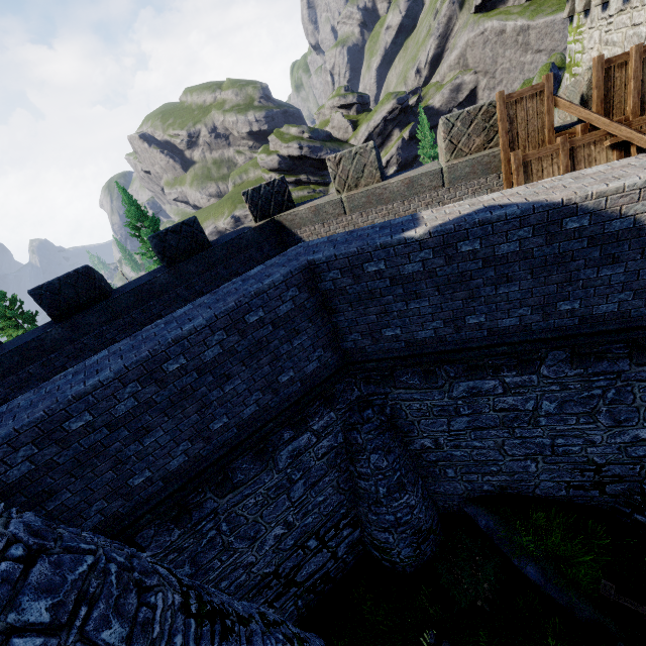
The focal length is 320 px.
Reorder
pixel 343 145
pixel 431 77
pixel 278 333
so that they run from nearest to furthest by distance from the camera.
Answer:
1. pixel 278 333
2. pixel 343 145
3. pixel 431 77

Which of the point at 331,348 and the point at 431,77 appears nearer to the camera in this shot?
the point at 331,348

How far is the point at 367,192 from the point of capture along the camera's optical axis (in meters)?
8.90

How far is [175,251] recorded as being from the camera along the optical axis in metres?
8.73

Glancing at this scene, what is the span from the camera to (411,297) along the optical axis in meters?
6.06

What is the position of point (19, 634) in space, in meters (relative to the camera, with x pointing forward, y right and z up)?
(3.18, -2.98, -3.06)

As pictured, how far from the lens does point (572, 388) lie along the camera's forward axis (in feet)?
23.7

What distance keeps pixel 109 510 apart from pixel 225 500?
2476 millimetres

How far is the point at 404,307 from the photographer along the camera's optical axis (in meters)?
6.21

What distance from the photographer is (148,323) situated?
8711 millimetres

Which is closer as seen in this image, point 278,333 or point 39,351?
point 278,333

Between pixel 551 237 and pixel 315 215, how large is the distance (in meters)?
6.16

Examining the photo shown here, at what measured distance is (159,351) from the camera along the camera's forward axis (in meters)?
5.07

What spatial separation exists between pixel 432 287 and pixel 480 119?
5000mm

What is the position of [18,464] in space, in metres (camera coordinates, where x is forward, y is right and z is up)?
(4.52, -4.26, -1.99)

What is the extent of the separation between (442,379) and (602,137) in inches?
245

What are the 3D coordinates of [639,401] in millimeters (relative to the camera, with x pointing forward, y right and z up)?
(7125, 6980, -1726)

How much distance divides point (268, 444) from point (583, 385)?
716 centimetres

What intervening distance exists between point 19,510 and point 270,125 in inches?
3279

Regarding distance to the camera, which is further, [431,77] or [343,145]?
[431,77]

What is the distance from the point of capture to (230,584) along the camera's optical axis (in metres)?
8.20

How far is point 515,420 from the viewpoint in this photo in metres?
8.12

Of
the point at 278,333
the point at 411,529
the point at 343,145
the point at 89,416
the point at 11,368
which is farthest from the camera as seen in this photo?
the point at 343,145
